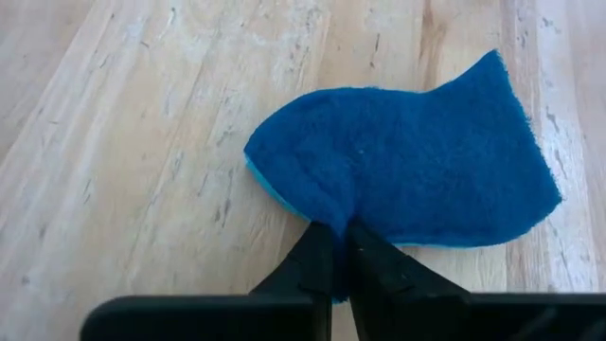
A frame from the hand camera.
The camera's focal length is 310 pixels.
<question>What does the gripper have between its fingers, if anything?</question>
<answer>It is pinching a piece of blue cloth.</answer>
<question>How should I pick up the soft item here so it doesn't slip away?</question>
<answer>Pinch a bunched fold firmly, then lift.</answer>
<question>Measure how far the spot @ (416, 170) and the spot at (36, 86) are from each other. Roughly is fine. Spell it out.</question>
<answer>Five inches</answer>
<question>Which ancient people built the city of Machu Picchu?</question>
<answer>The Inca built Machu Picchu in the 15th century.</answer>
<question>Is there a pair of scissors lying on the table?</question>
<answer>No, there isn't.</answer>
